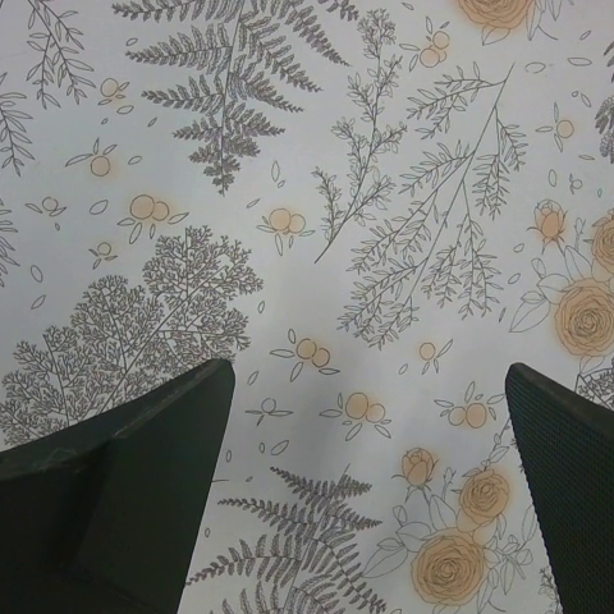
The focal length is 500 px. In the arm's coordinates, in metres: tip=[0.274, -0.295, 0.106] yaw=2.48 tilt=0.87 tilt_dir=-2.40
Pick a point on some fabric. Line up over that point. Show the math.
Fabric: at (375, 204)
Spot straight below the gripper: (330, 345)
Gap right in the image ≈ 0.020 m
Gap up in the image ≈ 0.067 m
Image right, in the arm's axes = (cos(yaw), sin(yaw)) = (cos(2.48), sin(2.48)) = (-0.789, 0.614)
Image up, in the arm's axes = (-sin(yaw), cos(yaw)) = (-0.614, -0.789)
Move = gap right × image right + gap up × image up = 0.020 × (-0.789, 0.614) + 0.067 × (-0.614, -0.789) = (-0.057, -0.041) m
Target = tip + move = (0.274, -0.295) + (-0.057, -0.041) = (0.217, -0.336) m
Length of the move = √((-0.057)² + (-0.041)²) = 0.070 m
Already lined up (within 0.02 m)? 0.070 ≥ 0.02, so no
